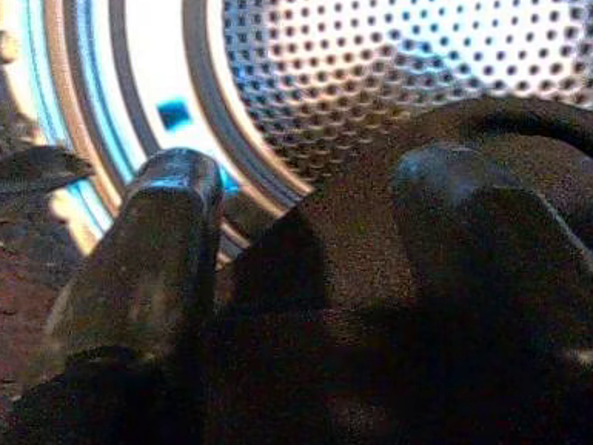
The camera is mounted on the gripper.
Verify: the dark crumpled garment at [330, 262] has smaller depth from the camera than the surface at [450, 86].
Yes.
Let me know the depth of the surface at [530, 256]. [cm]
7.1 centimetres.
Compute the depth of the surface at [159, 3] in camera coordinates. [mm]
473 millimetres.
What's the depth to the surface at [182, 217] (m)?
0.072 metres.
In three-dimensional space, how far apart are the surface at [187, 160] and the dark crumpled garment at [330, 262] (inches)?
1.7 inches.
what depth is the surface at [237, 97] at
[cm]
51.6 centimetres.
